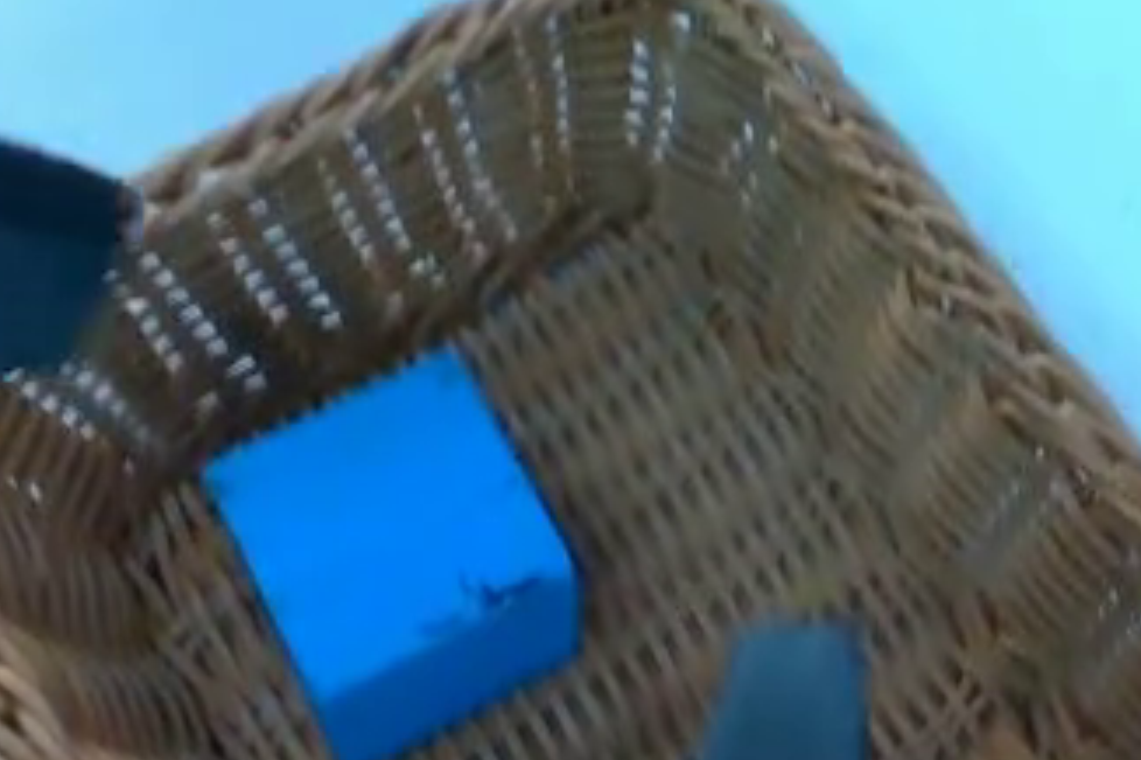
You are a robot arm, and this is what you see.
[INFO] the blue cube width across: 0.049m.
[INFO] farther target (the blue cube, the basket): The basket.
[INFO] range the basket located at column 782, row 401 to the blue cube located at column 393, row 530: 0.100m.
